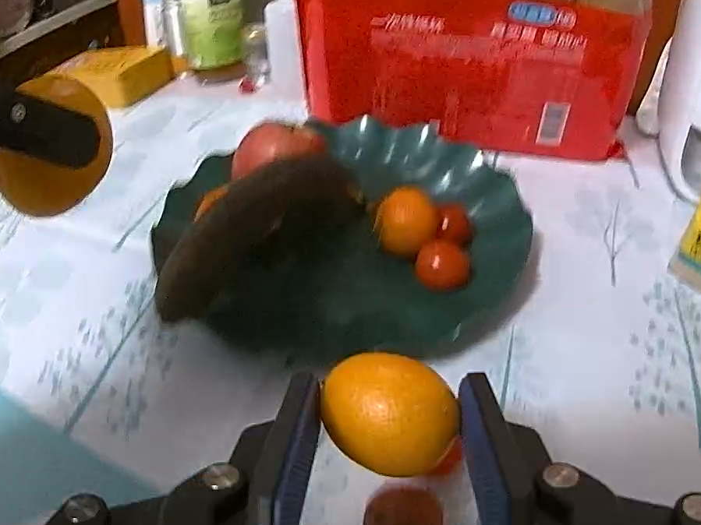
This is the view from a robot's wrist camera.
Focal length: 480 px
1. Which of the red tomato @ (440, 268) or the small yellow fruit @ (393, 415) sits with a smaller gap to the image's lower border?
The small yellow fruit
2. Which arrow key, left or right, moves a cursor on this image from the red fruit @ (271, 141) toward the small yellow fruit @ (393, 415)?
Right
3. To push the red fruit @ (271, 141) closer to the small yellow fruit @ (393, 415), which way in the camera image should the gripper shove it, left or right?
Right
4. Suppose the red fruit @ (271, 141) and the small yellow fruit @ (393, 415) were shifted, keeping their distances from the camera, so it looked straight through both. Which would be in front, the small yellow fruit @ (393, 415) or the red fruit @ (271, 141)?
The small yellow fruit
